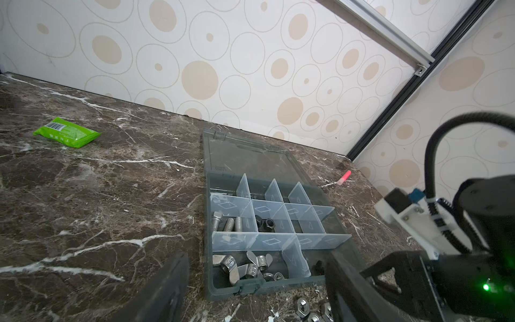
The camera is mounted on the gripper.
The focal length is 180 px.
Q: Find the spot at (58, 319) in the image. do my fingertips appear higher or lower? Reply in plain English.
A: In the image, the fingertips appear higher than the spot at (58, 319).
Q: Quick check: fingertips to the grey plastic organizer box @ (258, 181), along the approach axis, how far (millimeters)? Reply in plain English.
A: The approach depth from the fingertips to the grey plastic organizer box @ (258, 181) is about 278 millimeters.
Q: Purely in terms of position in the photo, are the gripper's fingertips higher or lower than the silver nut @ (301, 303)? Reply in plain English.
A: In the photo, the gripper's fingertips appear higher than the silver nut @ (301, 303).
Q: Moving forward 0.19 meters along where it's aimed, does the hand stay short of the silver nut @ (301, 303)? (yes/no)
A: No.
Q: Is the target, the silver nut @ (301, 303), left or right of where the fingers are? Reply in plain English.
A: For alignment with the silver nut @ (301, 303), the direction of travel is right.
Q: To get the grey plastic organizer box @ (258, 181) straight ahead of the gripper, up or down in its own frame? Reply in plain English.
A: To aim directly at the grey plastic organizer box @ (258, 181), the end effector must shift, in its own frame, down.
